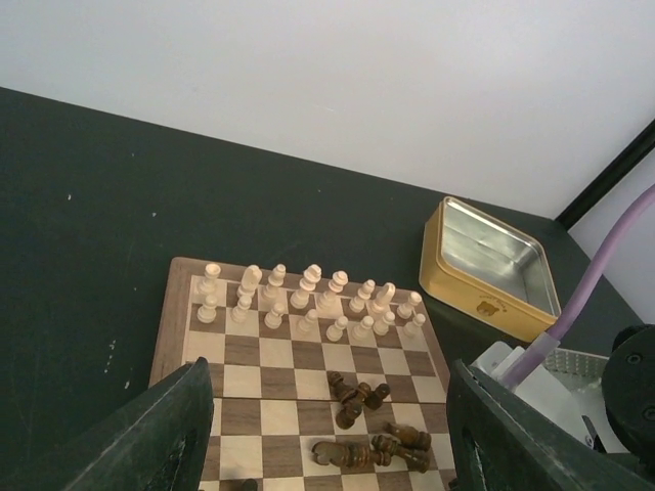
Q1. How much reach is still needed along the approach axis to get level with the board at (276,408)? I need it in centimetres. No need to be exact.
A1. about 16 cm

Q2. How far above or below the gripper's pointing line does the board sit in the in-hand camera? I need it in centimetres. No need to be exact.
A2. down 18 cm

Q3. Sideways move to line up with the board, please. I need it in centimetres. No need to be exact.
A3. left 5 cm

